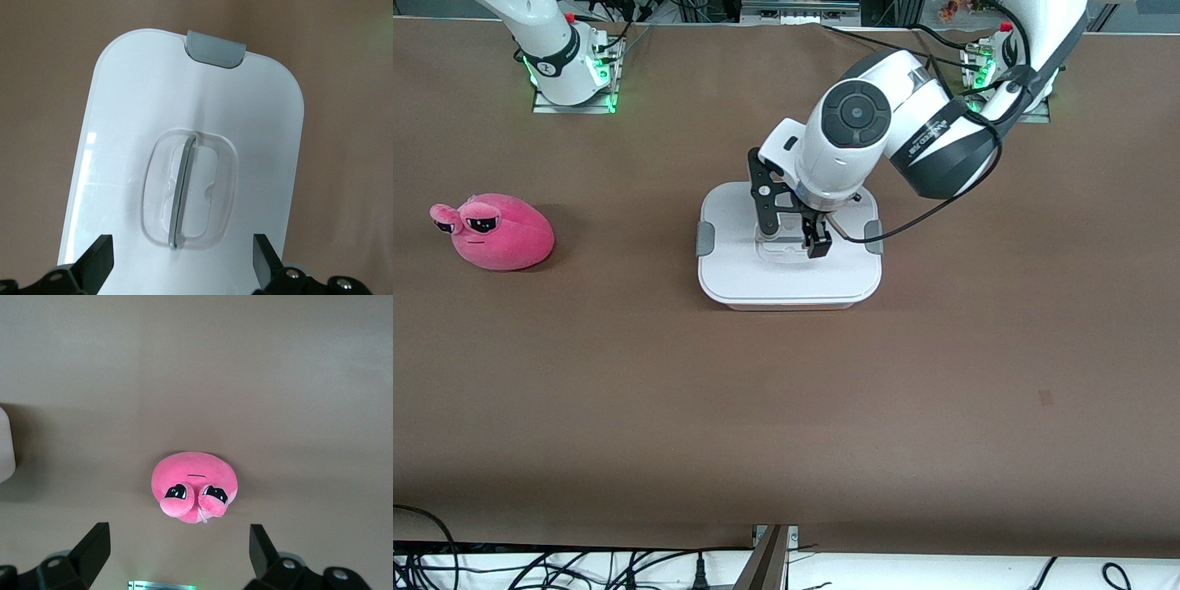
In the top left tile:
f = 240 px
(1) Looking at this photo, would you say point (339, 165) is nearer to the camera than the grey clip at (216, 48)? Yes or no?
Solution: No
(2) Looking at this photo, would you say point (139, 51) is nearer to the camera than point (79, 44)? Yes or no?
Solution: Yes
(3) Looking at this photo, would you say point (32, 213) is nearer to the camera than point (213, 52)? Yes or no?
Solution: No
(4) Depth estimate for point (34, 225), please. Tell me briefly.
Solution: About 35.7 centimetres from the camera.
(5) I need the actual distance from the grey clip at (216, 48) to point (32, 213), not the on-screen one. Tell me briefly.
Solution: Somewhere around 35.5 centimetres.
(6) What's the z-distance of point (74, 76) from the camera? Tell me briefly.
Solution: That's 36.8 centimetres.
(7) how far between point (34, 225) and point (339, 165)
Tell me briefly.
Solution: My estimate is 53.8 centimetres.
